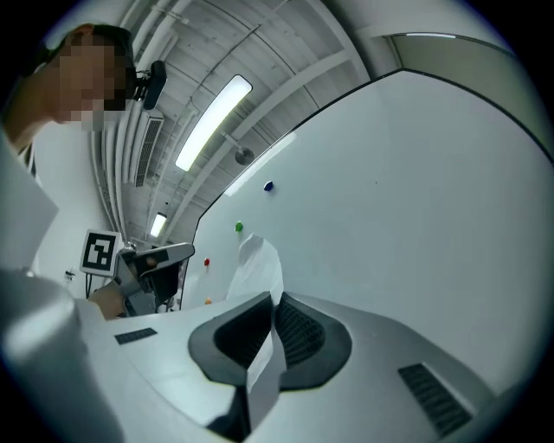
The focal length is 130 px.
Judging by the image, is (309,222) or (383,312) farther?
(309,222)

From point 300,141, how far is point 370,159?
0.710 feet

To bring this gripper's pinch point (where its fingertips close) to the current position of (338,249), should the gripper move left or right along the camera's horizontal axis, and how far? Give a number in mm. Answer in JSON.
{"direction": "right", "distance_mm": 89}

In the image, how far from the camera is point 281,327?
0.09 meters

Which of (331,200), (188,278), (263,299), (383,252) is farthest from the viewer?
(188,278)

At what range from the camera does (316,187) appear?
22.7 cm

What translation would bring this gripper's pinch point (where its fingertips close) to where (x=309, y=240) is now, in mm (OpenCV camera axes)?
(58, -26, 89)

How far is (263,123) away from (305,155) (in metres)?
1.40

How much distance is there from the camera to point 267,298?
9.4cm

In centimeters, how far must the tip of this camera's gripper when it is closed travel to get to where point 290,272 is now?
9.6

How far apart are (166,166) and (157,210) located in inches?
52.66

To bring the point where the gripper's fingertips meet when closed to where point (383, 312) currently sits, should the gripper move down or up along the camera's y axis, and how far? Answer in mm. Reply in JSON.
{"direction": "down", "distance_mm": 40}

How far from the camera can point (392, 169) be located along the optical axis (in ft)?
0.46

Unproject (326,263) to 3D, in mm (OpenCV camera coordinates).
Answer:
(68, 53, 164)

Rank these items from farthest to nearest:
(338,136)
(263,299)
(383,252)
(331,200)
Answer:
(338,136), (331,200), (383,252), (263,299)

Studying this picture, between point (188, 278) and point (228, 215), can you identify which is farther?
point (188, 278)

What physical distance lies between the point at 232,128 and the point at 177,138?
607mm

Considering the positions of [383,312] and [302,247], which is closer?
[383,312]

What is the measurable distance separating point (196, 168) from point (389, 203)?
2028 mm

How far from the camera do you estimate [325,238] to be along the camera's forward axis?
17.9cm

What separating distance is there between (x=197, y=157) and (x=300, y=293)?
1.90 m

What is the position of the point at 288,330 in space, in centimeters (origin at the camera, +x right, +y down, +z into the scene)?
(1.0, 8.0, 8.1)

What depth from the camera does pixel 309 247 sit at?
0.19m

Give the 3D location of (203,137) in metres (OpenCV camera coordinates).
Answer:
(-0.705, -0.848, 1.045)

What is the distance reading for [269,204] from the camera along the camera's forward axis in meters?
0.30

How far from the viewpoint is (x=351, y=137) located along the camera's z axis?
213 millimetres

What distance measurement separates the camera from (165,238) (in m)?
2.77
